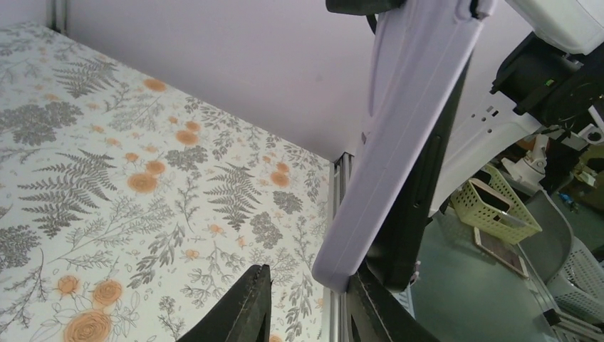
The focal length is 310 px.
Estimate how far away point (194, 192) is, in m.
0.501
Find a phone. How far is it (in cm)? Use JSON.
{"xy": [489, 244], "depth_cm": 79.6}
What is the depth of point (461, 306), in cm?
58.6
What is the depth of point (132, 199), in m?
0.439
